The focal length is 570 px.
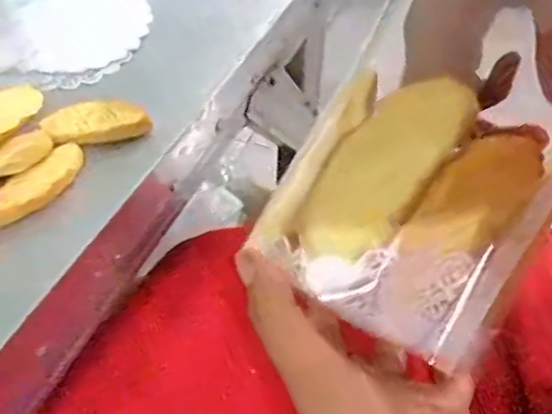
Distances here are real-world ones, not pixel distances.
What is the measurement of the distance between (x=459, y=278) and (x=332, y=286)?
0.179 ft

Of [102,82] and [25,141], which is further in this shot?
[102,82]

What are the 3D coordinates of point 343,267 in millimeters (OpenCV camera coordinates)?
(25, 22, 205)

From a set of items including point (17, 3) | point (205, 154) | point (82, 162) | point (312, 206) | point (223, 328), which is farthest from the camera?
point (17, 3)

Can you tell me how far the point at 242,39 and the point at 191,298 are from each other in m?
0.27

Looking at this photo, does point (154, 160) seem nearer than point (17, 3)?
Yes

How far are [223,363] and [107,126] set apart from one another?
0.21 meters

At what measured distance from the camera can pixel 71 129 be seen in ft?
1.44

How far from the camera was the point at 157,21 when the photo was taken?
561 mm

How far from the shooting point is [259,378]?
0.47 meters

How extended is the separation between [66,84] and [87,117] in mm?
75

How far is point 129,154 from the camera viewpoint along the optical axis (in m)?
0.44

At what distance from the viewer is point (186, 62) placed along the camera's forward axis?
1.779ft

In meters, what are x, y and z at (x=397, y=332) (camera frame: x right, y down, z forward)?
(0.050, 0.052, 0.233)

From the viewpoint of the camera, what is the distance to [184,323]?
462 mm

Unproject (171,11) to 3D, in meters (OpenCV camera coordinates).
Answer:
(-0.106, -0.199, 0.575)

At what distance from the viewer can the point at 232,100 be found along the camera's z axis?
53.4 centimetres

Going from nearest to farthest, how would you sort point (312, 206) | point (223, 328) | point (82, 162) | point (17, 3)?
point (312, 206) < point (82, 162) < point (223, 328) < point (17, 3)

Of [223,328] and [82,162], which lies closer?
[82,162]

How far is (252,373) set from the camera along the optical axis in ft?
1.52

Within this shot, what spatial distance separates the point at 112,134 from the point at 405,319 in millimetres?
299

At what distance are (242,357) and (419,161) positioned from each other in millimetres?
303

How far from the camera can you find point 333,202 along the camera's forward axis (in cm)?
21.5
